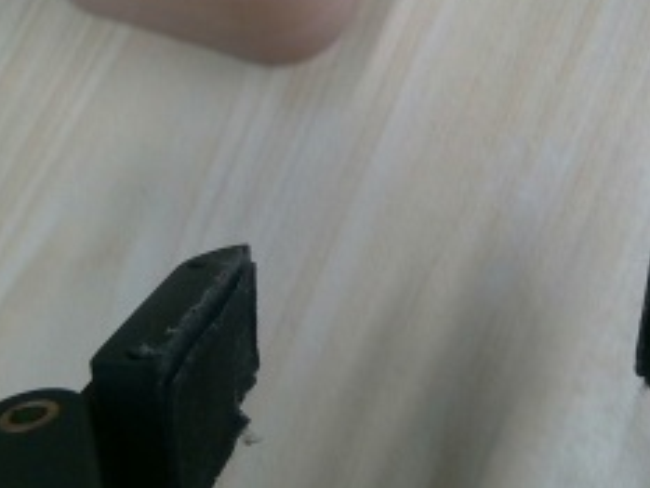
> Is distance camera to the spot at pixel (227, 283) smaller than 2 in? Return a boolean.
false
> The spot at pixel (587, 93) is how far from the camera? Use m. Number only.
0.15
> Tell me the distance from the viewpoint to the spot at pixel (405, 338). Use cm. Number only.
15
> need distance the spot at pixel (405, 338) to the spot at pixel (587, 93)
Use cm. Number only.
8
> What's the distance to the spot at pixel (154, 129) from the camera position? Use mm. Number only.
165
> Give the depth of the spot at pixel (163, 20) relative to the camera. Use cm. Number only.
16
